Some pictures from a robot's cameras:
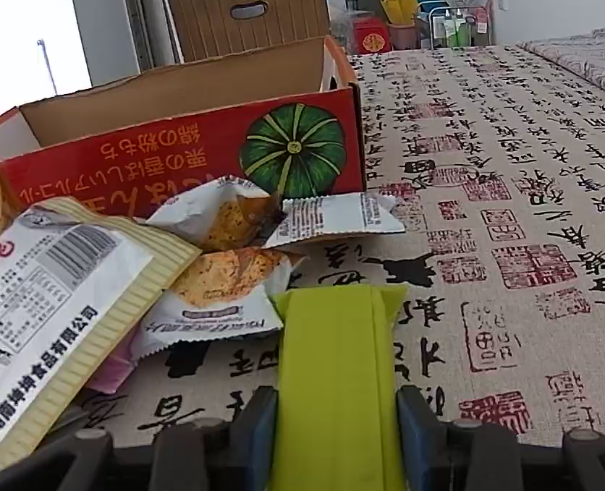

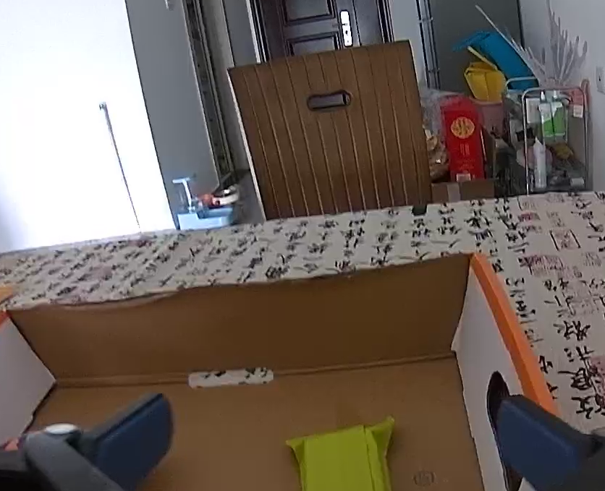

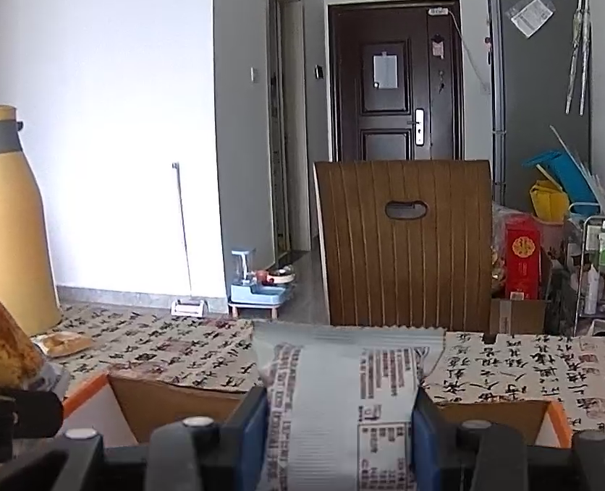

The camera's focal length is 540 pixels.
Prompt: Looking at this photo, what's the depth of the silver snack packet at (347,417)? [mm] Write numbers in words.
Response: One hundred twenty-one millimetres.

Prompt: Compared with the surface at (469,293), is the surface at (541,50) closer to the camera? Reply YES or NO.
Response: NO.

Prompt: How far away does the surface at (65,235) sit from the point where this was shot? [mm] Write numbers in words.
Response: Three thousand one hundred fifty-three millimetres.

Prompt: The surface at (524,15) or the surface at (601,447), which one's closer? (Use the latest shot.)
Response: The surface at (601,447).

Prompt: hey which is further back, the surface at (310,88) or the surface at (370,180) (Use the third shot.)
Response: The surface at (310,88).

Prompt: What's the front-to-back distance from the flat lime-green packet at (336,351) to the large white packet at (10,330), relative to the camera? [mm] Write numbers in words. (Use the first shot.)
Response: Twenty-eight millimetres.

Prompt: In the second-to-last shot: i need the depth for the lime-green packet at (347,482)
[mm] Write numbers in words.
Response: Two hundred twelve millimetres.

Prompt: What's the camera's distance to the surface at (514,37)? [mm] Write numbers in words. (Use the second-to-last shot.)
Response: Two thousand five hundred forty-three millimetres.

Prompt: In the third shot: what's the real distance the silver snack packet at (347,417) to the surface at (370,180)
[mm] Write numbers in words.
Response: One thousand fifty millimetres.

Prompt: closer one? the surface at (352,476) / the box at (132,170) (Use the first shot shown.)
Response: The surface at (352,476).

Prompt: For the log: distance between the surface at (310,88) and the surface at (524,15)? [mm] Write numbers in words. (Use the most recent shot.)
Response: One thousand nine hundred seventy-five millimetres.

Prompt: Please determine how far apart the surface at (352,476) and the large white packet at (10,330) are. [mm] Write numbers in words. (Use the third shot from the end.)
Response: One hundred thirty-eight millimetres.

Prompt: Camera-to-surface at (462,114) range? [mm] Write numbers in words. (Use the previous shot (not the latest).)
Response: One thousand six hundred fifty-two millimetres.

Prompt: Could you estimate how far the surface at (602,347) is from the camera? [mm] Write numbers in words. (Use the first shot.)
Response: One hundred seventy-two millimetres.

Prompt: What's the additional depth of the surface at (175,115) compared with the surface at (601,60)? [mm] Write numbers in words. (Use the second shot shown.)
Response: One thousand four hundred seventy-four millimetres.

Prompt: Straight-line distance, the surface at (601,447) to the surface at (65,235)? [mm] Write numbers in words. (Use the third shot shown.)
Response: Three thousand four hundred forty-one millimetres.

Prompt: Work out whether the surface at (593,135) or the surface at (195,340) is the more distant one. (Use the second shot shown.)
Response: The surface at (593,135).

